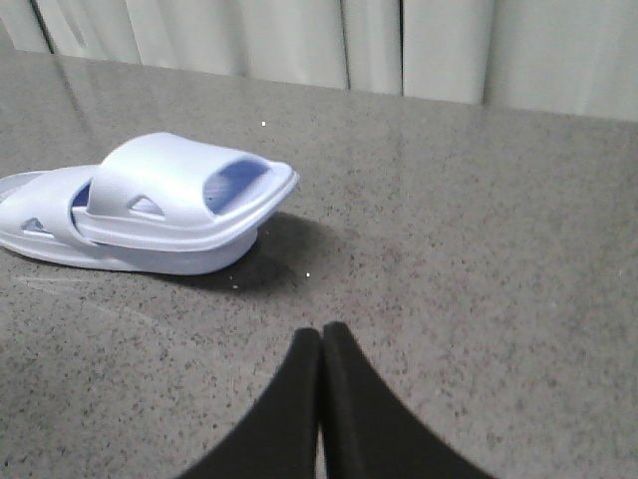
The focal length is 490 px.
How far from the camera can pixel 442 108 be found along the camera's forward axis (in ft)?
1.811

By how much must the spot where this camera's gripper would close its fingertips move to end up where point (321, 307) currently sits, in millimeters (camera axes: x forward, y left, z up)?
(208, 1, -21)

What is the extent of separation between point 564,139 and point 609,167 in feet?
0.195

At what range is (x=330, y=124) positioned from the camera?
1.789ft

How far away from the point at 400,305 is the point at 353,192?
142mm

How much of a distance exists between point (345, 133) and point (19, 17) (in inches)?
29.40

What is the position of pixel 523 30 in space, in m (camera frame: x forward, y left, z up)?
(0.499, -0.204, 0.201)

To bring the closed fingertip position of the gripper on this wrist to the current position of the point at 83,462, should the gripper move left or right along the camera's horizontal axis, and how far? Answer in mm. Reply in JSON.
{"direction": "left", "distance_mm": 124}

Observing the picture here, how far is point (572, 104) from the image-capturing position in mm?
511

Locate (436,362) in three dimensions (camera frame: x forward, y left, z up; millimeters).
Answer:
(282, -65, -77)

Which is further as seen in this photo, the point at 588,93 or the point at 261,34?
the point at 261,34

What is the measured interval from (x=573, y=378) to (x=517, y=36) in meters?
0.372

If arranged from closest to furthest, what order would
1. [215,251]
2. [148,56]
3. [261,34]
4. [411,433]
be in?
[411,433]
[215,251]
[261,34]
[148,56]

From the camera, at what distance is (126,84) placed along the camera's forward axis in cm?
71.0

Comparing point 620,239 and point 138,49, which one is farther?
point 138,49

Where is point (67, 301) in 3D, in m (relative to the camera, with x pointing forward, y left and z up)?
(0.353, 0.183, -0.052)

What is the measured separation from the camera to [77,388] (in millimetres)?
292

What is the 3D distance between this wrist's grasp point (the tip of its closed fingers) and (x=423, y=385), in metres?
0.172

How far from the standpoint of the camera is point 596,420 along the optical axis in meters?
0.246

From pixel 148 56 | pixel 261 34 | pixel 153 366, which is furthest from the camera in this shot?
pixel 148 56

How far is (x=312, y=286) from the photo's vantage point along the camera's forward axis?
0.341m

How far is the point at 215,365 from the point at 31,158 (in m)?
0.393

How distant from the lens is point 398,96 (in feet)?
1.940

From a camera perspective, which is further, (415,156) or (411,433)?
(415,156)

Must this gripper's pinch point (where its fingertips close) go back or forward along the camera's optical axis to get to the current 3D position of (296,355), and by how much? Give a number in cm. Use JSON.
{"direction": "back", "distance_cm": 2.1}

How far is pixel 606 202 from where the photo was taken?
0.386 meters

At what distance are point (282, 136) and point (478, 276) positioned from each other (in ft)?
0.930
